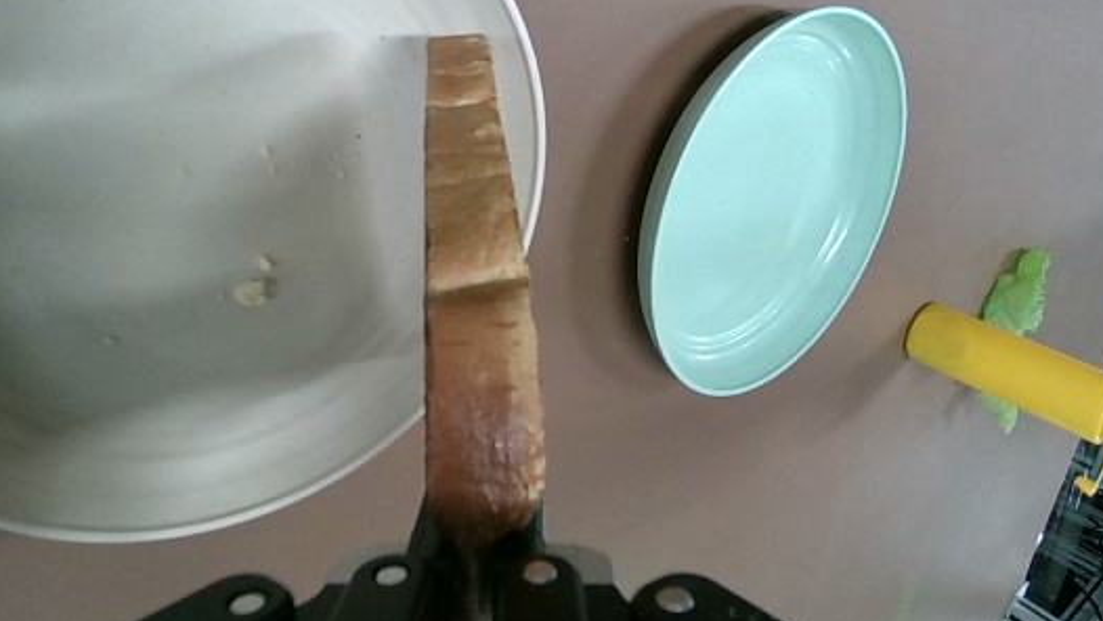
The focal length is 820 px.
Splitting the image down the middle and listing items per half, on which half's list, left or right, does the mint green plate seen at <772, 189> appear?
right

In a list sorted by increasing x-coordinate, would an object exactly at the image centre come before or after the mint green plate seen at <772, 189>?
before

